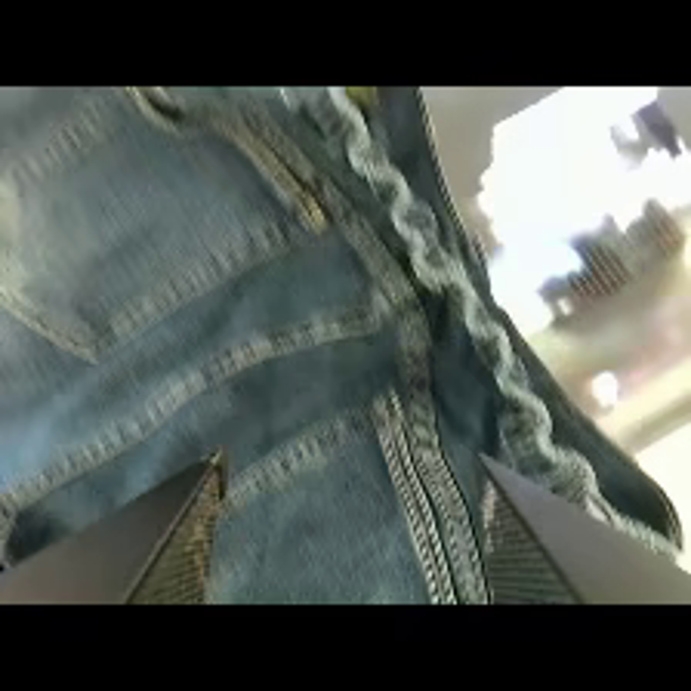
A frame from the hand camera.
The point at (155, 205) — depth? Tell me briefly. The point at (155, 205) appears at a camera distance of 36.4 cm.
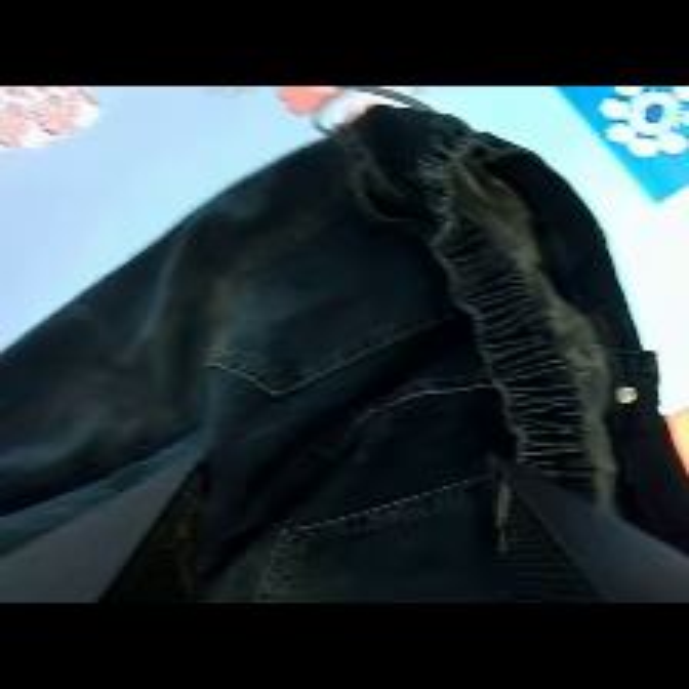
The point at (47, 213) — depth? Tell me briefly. The point at (47, 213) appears at a camera distance of 60.8 cm.
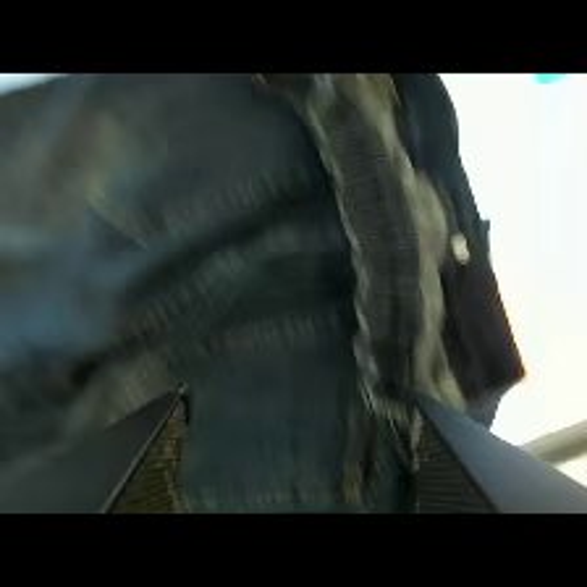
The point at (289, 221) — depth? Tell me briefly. The point at (289, 221) appears at a camera distance of 38.5 cm.
